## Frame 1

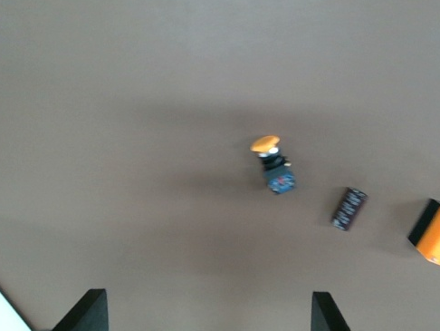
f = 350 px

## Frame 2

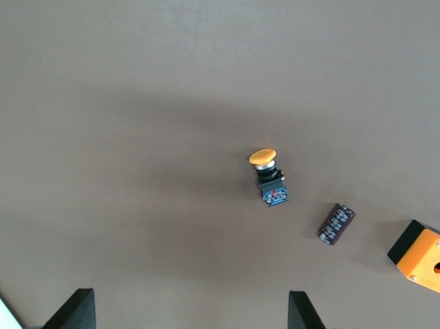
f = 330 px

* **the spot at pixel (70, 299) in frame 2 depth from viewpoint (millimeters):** 134
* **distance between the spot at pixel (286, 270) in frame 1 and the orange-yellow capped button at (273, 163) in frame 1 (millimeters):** 195
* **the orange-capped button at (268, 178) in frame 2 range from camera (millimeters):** 480
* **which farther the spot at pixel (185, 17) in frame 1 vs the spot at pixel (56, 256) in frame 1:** spot at pixel (56, 256) in frame 1
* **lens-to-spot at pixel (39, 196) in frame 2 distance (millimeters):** 507
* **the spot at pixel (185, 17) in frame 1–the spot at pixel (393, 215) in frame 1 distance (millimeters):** 423
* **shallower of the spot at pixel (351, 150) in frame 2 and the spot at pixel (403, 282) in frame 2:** spot at pixel (351, 150) in frame 2
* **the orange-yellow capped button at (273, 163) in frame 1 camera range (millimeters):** 491
